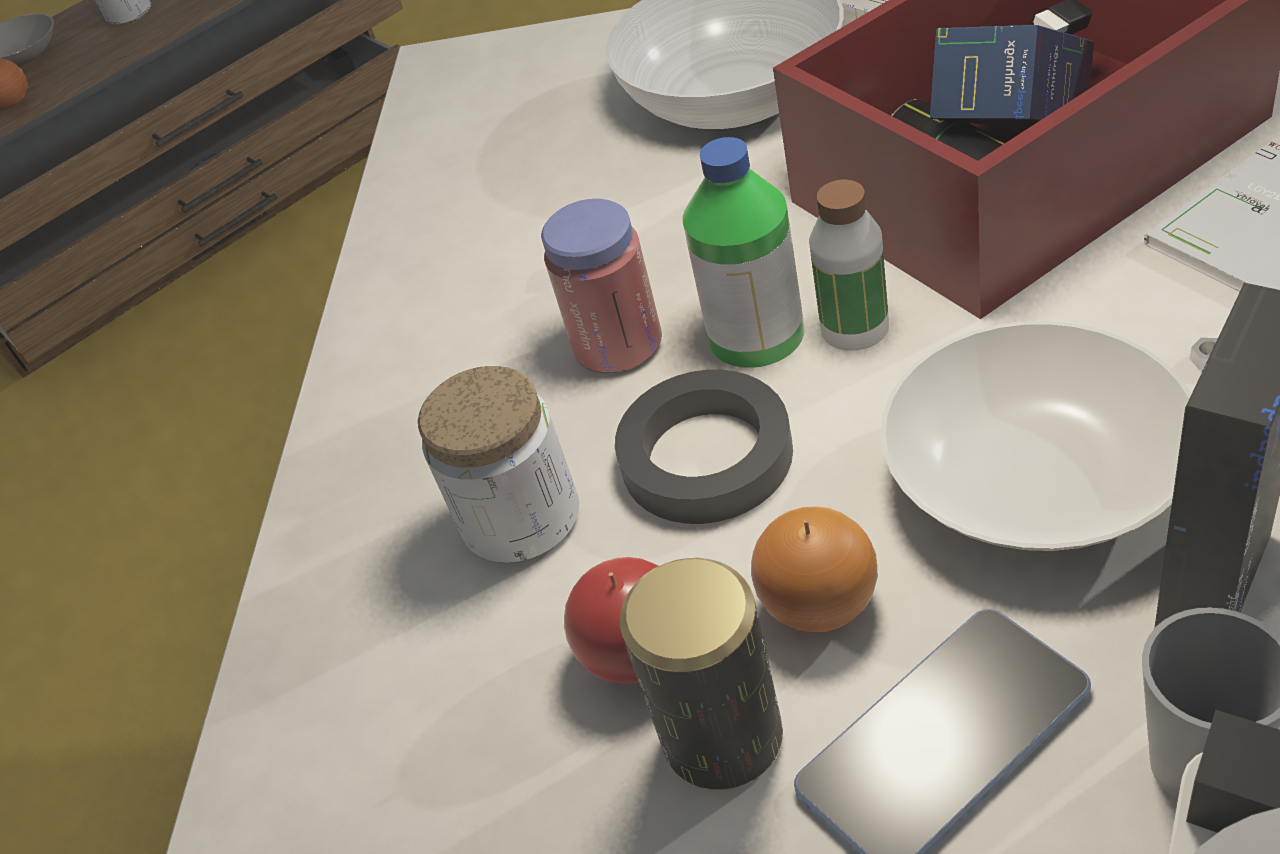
narrower than 6 in, the bottle @ [743, 260]?
=> yes
Can you tell me which is farther away, the box @ [1227, 464] or the bowl @ [1037, 435]?
=> Probably the bowl.
